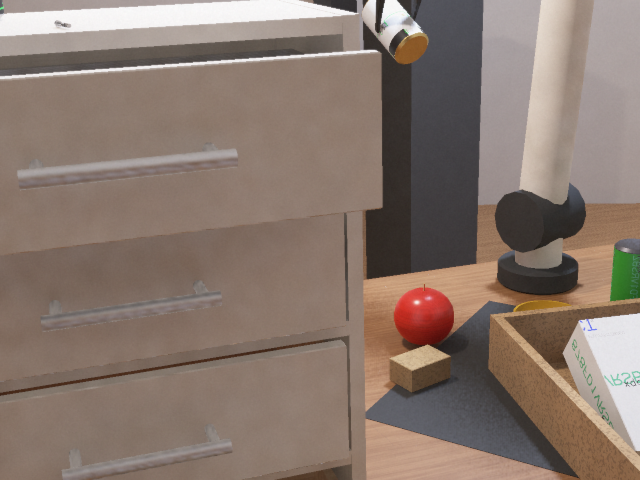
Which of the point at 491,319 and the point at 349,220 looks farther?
the point at 491,319

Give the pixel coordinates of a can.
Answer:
(397,31)

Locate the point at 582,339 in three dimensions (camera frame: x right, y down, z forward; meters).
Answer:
(0.279, 0.106, 0.974)

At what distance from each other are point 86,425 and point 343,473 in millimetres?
238

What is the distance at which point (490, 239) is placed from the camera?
12.392 feet

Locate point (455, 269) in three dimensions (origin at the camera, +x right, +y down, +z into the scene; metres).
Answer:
(0.224, 0.049, 1.520)

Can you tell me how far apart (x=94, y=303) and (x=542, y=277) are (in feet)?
2.943

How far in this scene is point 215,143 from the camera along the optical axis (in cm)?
55.5

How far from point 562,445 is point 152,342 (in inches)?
20.07

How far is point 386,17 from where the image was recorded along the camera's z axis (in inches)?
61.26

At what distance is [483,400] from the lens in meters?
1.099

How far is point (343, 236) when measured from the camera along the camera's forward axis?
0.688m

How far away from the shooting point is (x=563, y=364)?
3.856 feet

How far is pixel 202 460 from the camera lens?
708 millimetres

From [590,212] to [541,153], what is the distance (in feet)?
9.411

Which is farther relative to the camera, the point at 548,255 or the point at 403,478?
the point at 548,255

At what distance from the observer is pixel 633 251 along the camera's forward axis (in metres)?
1.191

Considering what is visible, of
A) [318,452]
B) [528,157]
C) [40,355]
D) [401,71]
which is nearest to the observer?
[40,355]
